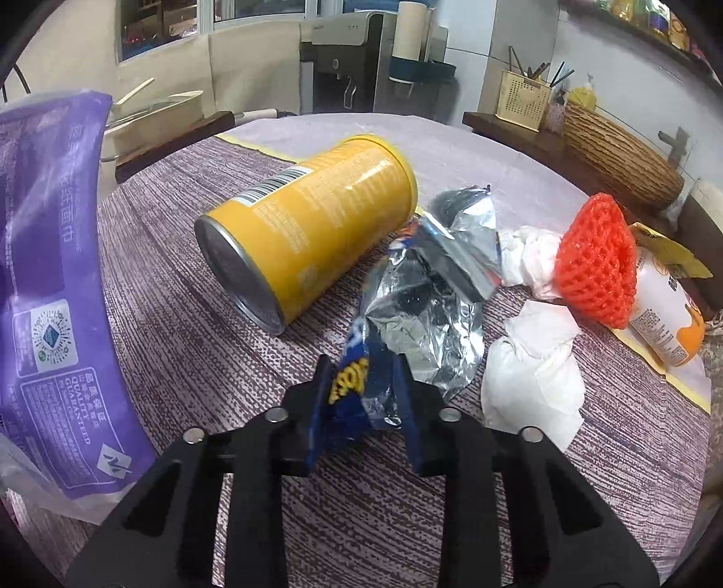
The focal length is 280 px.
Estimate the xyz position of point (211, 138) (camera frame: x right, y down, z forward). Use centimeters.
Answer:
(-22.9, -23.5, 33.1)

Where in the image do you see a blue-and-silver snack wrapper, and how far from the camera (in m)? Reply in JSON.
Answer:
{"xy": [415, 293], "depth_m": 0.100}

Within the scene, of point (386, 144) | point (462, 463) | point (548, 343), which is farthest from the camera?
point (386, 144)

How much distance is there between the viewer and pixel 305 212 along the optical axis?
11.0cm

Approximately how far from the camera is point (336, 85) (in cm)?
67.4

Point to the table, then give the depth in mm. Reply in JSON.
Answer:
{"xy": [181, 343], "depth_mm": 131}

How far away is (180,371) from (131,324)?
5.9 cm

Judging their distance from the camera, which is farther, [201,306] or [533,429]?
[201,306]

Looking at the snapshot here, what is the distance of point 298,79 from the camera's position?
28.77 inches

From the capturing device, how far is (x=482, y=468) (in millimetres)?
52

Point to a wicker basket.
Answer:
(619,154)

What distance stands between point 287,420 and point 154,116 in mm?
590

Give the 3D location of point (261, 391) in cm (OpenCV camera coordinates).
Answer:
(-4.8, 4.7, 12.1)

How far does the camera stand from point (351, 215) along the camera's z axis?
126 millimetres

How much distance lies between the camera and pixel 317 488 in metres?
0.095

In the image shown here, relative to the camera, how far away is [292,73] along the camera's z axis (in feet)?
2.316

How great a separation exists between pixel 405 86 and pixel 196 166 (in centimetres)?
57.8

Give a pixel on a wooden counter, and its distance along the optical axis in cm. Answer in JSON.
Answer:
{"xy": [519, 131], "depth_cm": 54.8}

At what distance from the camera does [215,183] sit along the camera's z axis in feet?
0.784

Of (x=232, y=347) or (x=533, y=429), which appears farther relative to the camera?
(x=232, y=347)

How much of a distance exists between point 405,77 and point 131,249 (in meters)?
0.687
